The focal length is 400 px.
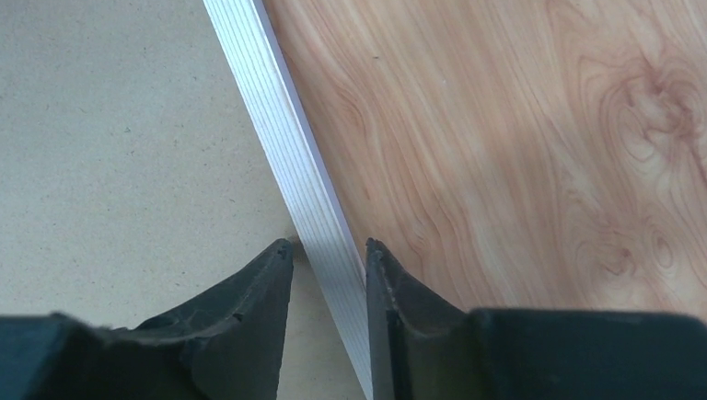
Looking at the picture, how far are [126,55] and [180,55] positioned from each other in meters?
0.02

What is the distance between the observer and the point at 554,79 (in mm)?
145

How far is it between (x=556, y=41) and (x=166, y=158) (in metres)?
0.15

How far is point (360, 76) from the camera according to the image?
0.481 ft

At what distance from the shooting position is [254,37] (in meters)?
0.13

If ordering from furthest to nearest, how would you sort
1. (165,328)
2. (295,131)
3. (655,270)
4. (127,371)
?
(655,270) → (295,131) → (165,328) → (127,371)

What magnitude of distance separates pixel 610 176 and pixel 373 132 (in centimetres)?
9.2

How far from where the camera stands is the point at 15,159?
0.495ft

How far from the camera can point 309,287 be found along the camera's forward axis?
0.520ft

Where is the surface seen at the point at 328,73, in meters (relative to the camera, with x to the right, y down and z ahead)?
(-0.010, -0.047, 0.147)

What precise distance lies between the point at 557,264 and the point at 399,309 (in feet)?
0.35

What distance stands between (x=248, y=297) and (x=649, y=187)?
0.15 m

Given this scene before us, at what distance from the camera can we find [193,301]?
0.09 metres

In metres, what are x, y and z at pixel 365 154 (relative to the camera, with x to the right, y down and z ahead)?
(0.004, -0.017, 0.152)

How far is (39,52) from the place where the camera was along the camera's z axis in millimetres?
144

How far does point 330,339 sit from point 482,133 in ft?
0.34

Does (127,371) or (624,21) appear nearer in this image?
(127,371)

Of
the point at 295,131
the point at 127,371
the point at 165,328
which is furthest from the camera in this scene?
the point at 295,131

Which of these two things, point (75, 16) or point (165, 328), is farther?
point (75, 16)

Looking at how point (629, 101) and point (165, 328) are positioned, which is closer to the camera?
point (165, 328)

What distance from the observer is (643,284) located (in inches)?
6.34

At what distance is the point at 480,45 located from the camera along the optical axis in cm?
14.3

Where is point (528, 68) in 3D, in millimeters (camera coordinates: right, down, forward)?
(63, -48, 145)
